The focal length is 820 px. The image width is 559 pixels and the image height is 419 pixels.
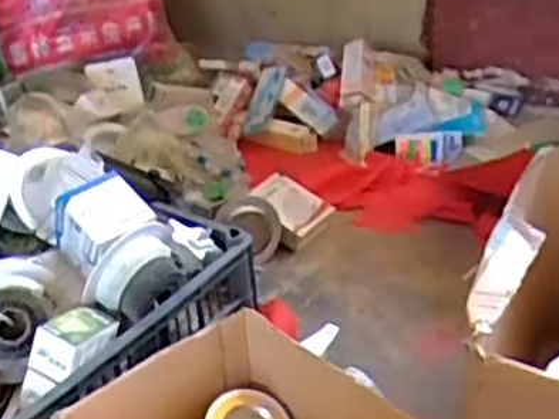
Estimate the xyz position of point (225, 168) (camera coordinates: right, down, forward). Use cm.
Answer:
(-10.8, -8.2, 162.4)

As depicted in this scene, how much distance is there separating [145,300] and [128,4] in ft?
5.03

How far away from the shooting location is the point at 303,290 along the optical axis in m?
1.49

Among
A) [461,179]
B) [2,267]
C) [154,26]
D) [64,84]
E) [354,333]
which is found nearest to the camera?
[2,267]

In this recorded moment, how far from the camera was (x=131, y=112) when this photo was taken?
188.1 centimetres

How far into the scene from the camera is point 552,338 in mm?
1185

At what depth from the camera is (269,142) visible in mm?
1957

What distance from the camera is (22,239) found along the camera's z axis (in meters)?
1.07

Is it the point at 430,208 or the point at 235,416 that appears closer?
the point at 235,416

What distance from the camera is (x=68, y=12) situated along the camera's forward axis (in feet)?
7.38

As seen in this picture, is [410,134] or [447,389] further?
[410,134]

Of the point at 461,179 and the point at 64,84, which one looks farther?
the point at 64,84

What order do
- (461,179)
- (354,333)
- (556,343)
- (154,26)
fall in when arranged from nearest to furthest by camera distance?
(556,343) < (354,333) < (461,179) < (154,26)

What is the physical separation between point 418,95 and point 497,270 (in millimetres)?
1026

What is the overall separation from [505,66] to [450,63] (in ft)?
0.49

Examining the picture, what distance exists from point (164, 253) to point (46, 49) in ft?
4.50

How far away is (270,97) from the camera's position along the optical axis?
222.6 cm

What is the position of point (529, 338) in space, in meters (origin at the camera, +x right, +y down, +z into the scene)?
(0.351, 0.182, 1.179)

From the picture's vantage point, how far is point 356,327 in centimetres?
134.1

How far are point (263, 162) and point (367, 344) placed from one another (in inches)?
26.60

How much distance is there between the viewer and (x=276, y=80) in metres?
2.21

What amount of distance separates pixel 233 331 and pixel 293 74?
1.34 m

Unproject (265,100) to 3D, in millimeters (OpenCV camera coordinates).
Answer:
(-39, -300, 2236)
